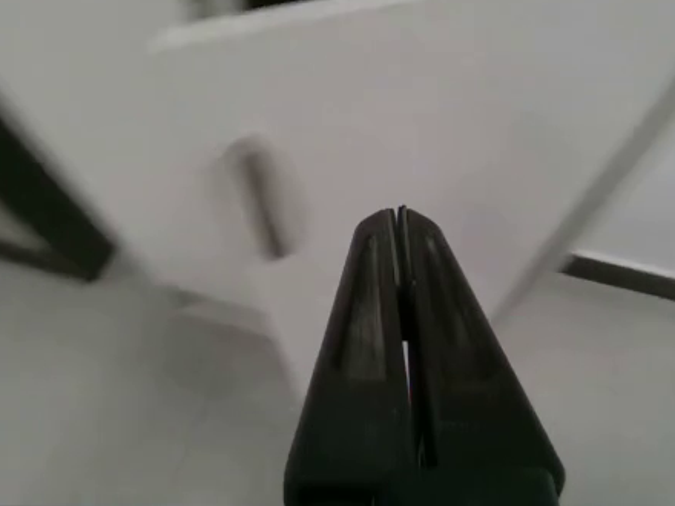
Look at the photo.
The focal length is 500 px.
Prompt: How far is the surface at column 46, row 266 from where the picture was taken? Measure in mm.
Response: Depth: 1055mm.

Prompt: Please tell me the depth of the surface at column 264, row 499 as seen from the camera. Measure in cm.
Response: It's 84.1cm away.

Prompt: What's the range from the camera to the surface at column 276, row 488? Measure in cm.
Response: 84.6cm or so.

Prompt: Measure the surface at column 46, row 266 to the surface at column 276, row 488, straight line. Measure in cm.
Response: Close to 65.2cm.

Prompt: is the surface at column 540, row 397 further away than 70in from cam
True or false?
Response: False.

